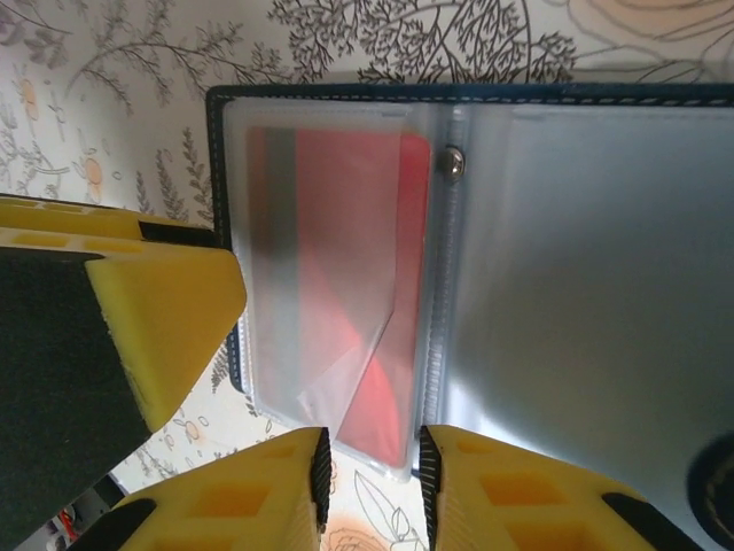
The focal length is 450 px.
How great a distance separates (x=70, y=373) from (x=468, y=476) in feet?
0.224

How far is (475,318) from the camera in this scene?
0.097m

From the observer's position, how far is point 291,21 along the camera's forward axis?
0.374 feet

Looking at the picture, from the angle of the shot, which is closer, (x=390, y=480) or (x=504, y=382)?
(x=504, y=382)

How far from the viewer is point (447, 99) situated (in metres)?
0.092

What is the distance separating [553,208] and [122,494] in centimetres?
30.9

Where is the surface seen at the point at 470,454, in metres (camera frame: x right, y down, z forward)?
(0.017, 0.030, 0.075)

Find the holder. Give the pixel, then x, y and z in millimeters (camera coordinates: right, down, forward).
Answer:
[344,92], at (-6, -44, 107)

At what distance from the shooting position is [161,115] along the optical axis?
0.154 meters

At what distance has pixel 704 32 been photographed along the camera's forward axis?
7.1 cm

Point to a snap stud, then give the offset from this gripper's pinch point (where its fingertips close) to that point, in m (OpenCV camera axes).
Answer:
(454,163), offset (0.016, -0.058, -0.001)

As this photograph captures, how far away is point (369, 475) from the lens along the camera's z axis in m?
0.143

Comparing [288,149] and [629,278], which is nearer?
[629,278]

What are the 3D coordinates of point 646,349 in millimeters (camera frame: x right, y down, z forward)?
(51, 14, 82)

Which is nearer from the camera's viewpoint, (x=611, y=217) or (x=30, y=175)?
(x=611, y=217)

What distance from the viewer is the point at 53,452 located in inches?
3.05

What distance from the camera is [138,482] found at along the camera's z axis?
0.257 m

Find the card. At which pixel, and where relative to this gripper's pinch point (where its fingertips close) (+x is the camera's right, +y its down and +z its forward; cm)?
(344, 230), offset (-0.7, -4.6, 1.5)

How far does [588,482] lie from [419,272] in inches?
2.02
